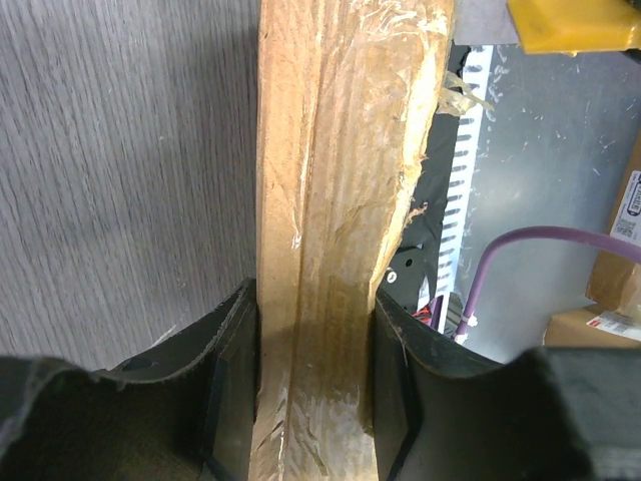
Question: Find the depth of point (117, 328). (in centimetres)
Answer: 20 centimetres

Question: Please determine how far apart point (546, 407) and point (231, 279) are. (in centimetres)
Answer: 20 centimetres

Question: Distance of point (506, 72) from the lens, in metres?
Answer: 0.27 metres

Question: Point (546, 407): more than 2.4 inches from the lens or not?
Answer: no

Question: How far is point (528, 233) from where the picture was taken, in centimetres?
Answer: 21 centimetres

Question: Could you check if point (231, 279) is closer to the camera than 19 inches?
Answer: yes

